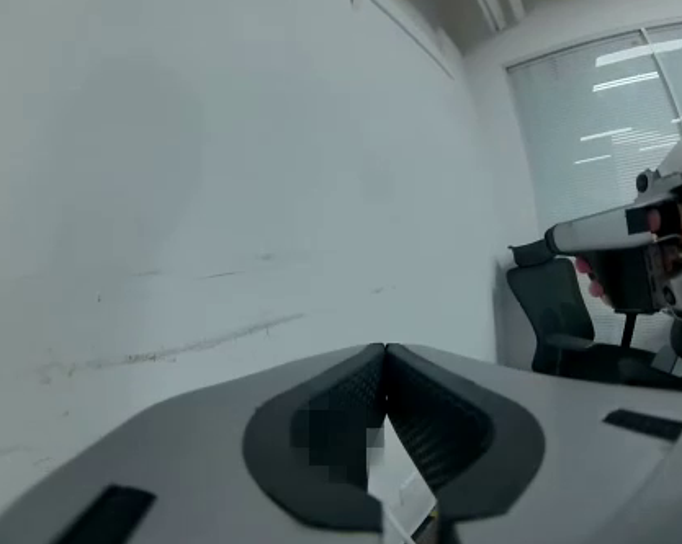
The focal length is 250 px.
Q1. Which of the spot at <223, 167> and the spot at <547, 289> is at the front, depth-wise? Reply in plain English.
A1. The spot at <223, 167> is nearer.

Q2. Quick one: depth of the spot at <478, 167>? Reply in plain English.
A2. Looks like 1206 mm.

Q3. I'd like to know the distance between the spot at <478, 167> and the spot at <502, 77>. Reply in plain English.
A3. Approximately 825 mm.

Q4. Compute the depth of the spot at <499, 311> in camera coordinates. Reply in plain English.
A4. 1313 mm, roughly.

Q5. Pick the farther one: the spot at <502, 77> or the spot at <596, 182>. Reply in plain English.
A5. The more distant is the spot at <502, 77>.

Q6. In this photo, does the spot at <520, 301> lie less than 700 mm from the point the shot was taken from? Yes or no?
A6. no

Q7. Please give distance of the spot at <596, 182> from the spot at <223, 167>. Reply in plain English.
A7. About 1814 mm apart.

